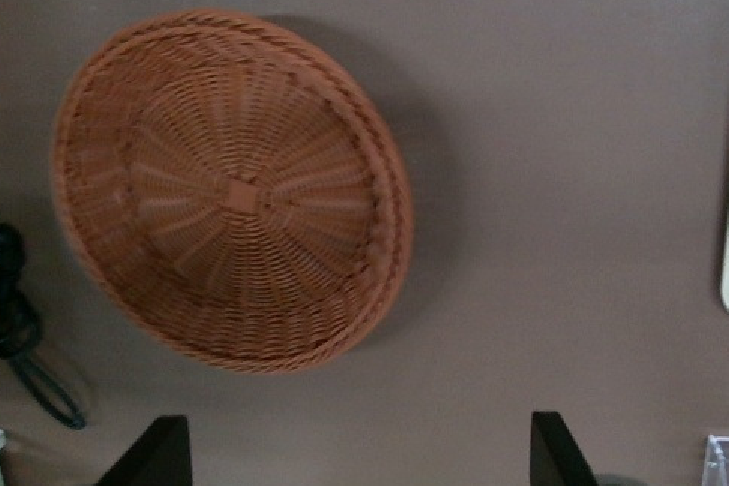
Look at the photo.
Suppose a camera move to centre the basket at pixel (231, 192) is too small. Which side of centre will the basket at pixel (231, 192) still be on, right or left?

left

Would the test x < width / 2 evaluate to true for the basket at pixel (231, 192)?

yes

